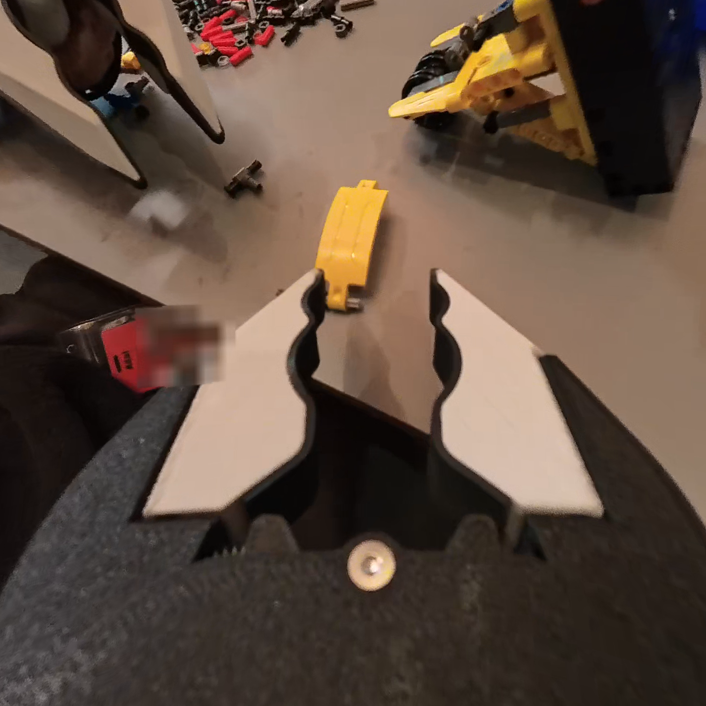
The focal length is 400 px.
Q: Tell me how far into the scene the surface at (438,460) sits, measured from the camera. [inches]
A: It's 2.9 inches away.
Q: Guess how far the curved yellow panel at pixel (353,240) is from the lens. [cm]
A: 17.1 centimetres, roughly.
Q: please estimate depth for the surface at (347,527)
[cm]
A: It's 18.7 centimetres away.
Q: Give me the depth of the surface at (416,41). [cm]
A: Close to 22.6 centimetres.
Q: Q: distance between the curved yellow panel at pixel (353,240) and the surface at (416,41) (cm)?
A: Just about 15.9 centimetres.
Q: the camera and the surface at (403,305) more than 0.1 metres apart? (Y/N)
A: Y.
